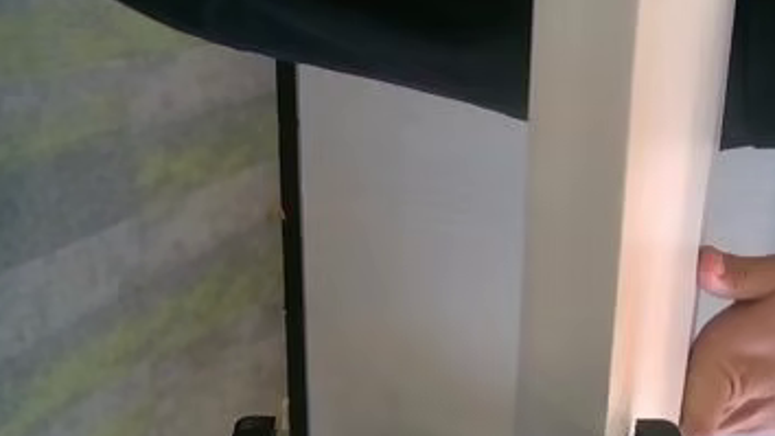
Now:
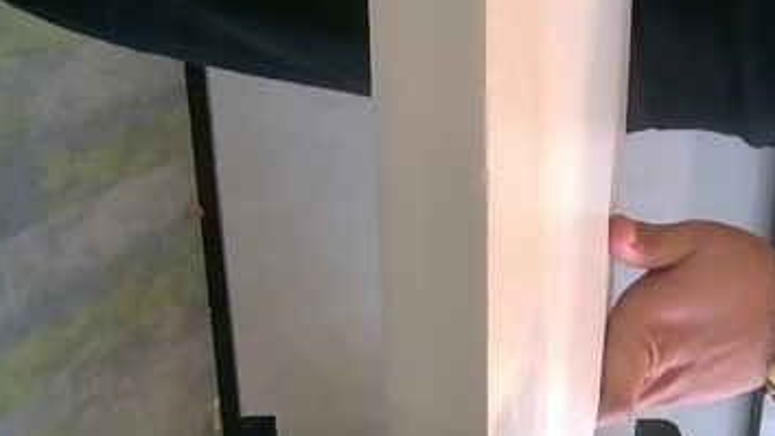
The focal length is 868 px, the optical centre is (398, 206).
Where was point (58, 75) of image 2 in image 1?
[158, 77]
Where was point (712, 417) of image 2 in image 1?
out of view
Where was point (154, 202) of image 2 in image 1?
[239, 204]
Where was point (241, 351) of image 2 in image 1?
[313, 354]
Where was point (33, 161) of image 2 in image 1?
[131, 157]
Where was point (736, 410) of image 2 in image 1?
out of view
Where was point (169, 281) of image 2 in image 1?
[249, 281]
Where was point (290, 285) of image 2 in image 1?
[364, 293]
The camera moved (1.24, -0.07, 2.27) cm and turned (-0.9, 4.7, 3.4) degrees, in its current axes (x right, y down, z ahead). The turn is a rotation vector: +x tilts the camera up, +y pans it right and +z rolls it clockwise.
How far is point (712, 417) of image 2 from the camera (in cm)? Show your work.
In image 1: out of view, so can't triangulate
Estimated depth ≈ 144.0 cm
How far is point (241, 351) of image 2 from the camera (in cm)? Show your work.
In image 1: (313, 354)
Lens distortion: small
Corrected for the turn = (313, 354) rotated by (0.9, -4.7, -3.4) degrees = (249, 349)
Disparity in x = 249 - 241 = 8 px, too small to triangulate
Estimated depth ≈ 168.1 cm
